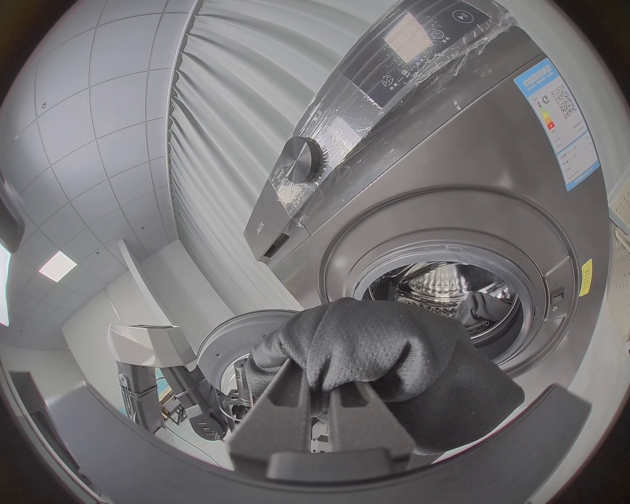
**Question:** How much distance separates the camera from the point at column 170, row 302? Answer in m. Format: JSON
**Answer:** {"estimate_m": 2.831}

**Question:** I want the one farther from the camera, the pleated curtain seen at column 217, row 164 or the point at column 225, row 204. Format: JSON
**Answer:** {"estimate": "point at column 225, row 204"}

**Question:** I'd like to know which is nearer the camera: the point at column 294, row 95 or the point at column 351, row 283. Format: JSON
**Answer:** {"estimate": "point at column 351, row 283"}

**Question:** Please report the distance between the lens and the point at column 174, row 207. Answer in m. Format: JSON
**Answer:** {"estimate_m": 2.678}

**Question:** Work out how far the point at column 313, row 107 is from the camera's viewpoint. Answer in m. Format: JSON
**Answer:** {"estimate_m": 0.166}

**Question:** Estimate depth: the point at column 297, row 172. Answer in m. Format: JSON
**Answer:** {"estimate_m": 0.204}

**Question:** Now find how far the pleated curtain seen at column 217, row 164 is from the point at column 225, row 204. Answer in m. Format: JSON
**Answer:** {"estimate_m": 0.347}

